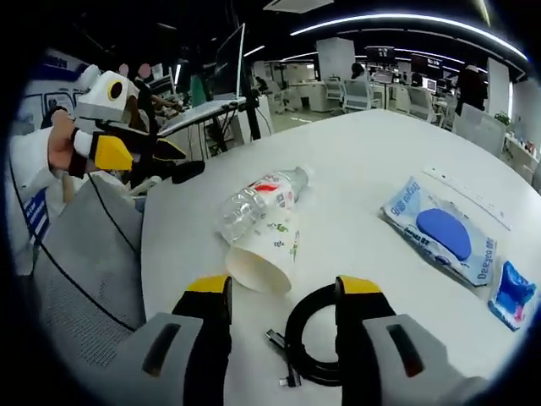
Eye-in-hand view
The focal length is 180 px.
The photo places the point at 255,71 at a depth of 437 centimeters.
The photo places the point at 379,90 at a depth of 255 centimeters.
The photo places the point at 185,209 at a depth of 32 centimeters.
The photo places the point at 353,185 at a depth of 30 centimeters.
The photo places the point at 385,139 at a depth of 45 centimeters.
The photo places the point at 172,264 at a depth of 21 centimeters.
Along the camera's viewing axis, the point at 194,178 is 42 centimeters out.
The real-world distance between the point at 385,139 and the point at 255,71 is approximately 545 centimeters.
